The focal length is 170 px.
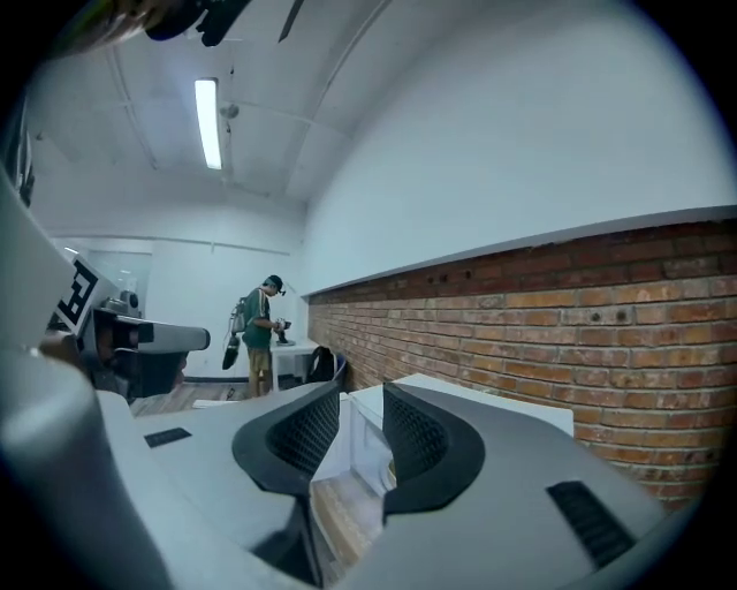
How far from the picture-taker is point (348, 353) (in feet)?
4.814

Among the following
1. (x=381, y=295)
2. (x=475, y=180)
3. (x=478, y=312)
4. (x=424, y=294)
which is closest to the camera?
(x=475, y=180)

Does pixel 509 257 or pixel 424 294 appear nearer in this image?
pixel 509 257

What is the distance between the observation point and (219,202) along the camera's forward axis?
2.050m

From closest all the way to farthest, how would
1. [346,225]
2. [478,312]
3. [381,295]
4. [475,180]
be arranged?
[475,180] < [478,312] < [381,295] < [346,225]

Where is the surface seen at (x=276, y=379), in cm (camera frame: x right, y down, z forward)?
(-102.1, 95.7, 173.2)

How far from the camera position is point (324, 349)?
140.0cm

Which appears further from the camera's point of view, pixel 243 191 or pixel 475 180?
pixel 243 191

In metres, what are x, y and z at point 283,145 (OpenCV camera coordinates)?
(-1.074, -1.928, 1.708)

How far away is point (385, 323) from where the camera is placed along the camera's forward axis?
109.6 cm

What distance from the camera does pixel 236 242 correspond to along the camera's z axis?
7.312 ft

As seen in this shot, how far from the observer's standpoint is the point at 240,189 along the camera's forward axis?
221.5 cm

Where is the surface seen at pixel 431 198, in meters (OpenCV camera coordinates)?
(0.278, -0.418, 0.674)

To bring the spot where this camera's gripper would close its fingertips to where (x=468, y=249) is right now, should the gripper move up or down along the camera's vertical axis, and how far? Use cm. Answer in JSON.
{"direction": "up", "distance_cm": 21.0}

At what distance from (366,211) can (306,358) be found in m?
2.168

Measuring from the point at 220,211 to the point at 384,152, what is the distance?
8.671ft

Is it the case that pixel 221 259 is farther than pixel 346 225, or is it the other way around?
pixel 221 259

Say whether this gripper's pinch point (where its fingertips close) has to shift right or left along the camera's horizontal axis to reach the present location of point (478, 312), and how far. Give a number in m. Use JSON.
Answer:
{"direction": "right", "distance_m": 0.447}

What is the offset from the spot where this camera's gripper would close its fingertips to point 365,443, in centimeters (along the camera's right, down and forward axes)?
(0.3, 35.4, 28.9)

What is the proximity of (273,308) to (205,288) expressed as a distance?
3.482 feet

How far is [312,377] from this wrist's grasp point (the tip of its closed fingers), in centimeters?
155.4

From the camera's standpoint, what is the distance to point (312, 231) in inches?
90.24

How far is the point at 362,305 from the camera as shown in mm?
1343

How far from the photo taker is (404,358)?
0.921 m

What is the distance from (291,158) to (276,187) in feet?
2.527

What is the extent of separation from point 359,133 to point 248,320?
2.256 meters

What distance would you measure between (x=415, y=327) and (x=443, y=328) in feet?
0.569
